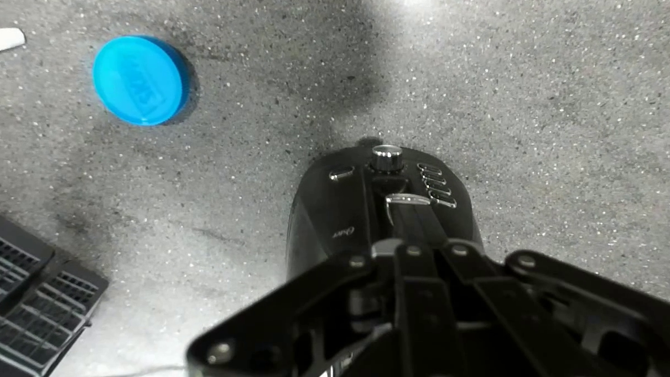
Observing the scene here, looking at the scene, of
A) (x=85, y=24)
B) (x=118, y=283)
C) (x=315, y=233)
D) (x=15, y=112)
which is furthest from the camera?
(x=118, y=283)

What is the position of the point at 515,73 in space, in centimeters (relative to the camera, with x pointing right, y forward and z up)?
(15.9, 35.8, 10.2)

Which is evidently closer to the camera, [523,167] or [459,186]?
[459,186]

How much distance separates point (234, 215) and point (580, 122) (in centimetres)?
33.9

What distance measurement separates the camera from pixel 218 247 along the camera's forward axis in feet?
1.343

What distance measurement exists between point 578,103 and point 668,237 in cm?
19.2

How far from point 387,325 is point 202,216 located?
0.306 metres

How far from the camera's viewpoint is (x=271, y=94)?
1.159 ft

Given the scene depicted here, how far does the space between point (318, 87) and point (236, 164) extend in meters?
0.103

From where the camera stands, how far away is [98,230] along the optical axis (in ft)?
1.305

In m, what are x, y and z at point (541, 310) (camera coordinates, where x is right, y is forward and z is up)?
(0.047, 0.092, -0.028)

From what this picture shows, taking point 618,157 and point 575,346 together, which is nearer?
point 575,346

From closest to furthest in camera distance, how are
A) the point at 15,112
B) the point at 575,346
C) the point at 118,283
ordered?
the point at 575,346, the point at 15,112, the point at 118,283

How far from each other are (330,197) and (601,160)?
0.285m

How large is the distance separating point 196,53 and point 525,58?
0.923 ft

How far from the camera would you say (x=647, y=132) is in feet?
1.250

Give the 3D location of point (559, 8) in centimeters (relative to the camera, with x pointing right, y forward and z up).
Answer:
(18.7, 33.7, 15.0)

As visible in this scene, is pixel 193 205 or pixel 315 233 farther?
pixel 193 205

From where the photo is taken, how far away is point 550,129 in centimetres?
38.0

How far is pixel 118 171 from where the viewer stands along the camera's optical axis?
0.375 meters

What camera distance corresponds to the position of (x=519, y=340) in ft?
0.271

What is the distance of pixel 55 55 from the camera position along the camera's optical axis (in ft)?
1.100

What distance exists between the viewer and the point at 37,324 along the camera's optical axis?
0.340m
